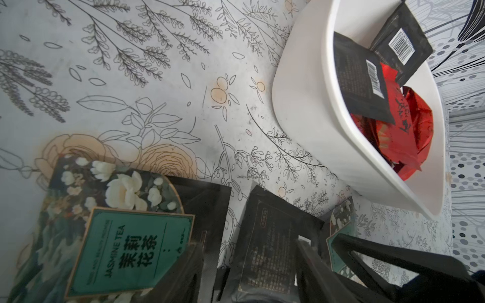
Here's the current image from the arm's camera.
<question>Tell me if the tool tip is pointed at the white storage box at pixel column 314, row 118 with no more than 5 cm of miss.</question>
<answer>no</answer>
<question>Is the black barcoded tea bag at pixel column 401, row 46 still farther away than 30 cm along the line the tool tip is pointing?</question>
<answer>no</answer>
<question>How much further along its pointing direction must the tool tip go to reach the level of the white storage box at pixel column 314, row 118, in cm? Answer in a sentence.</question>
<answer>The white storage box at pixel column 314, row 118 lies ahead of the gripper tips, along the gripper axis, by 5.0 cm.</answer>
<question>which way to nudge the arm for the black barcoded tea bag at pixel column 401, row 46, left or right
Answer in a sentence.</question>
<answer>To reach the black barcoded tea bag at pixel column 401, row 46, the hand has to go right.</answer>
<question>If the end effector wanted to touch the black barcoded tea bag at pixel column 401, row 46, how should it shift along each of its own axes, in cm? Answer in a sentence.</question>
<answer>In the end effector's own frame, reaching the black barcoded tea bag at pixel column 401, row 46 takes a move of 16.4 cm to the right, 10.0 cm up and 14.3 cm forward.</answer>
